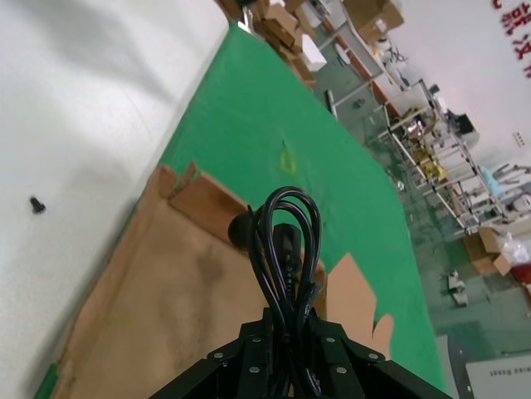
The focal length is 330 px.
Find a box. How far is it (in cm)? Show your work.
Position in the image: (484, 249)
Edges: (476, 233), (495, 272)
Span in the image = √((495 − 476)² + (272 − 233)²) = 43 px
Real span ≈ 59.3 cm
Depth = focal length × real span ÷ span in the image = 330 × 59.3 ÷ 43 = 455.1 cm
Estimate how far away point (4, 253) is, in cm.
20.4
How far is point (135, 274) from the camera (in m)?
0.251
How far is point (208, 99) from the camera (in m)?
0.430
